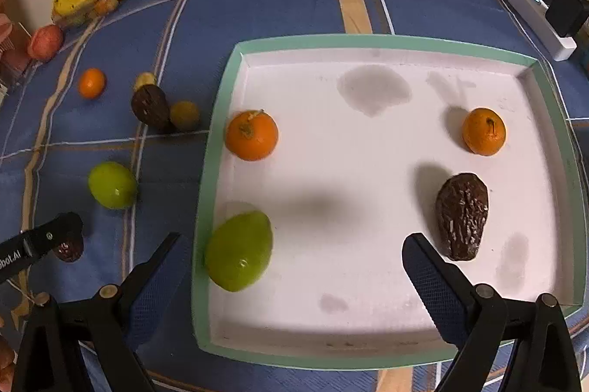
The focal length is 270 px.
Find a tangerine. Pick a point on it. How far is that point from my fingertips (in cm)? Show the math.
Where the fingertips would meet: pixel (296, 233), depth ≈ 12.9 cm
Tangerine: pixel (253, 131), depth ≈ 17.0 cm
Ahead = object depth − fingertip depth = 17.0 − 12.9 = 4.1 cm
Right of the fingertips ≈ -2.8 cm
Down from the fingertips ≈ -5.5 cm
Straight-line distance = √(ahead² + right² + down²) = √(4.1² + (-2.8)² + (-5.5)²) = 7.4 cm
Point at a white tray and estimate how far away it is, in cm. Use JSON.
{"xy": [368, 114], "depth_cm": 19.5}
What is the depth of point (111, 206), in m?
0.178
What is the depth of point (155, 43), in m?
0.265
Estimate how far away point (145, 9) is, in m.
0.305
